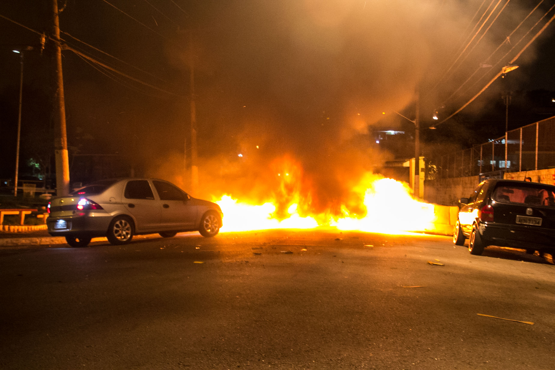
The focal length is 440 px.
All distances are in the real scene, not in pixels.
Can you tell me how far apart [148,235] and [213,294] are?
24.5 feet

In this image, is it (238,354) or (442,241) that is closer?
(238,354)

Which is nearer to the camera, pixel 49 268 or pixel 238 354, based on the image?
pixel 238 354

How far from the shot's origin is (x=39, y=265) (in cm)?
648

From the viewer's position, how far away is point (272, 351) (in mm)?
3240

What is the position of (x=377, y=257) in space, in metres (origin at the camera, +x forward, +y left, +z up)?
(7.94, -1.82, -1.31)

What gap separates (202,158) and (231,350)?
77.9ft

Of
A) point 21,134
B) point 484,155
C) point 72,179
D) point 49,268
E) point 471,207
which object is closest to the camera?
point 49,268

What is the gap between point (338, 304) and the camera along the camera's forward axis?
457 centimetres

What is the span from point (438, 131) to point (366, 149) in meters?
18.4

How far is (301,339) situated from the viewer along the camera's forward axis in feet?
11.5

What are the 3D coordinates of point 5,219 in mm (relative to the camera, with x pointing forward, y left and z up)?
(12742, 7941, -1008)

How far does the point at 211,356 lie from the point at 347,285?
2700mm

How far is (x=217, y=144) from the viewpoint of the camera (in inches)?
1023

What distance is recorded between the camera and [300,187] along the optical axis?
18.0m

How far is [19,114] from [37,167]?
23.1 metres

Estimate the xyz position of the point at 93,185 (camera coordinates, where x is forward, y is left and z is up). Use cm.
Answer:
(961, 405, -1)

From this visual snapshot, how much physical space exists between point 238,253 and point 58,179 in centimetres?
666

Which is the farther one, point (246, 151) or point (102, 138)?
point (102, 138)

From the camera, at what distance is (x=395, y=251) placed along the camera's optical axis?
29.5ft

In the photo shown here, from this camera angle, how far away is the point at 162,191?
1048cm

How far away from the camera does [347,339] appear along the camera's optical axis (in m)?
3.54

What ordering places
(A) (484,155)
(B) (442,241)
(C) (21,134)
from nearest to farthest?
(B) (442,241), (A) (484,155), (C) (21,134)
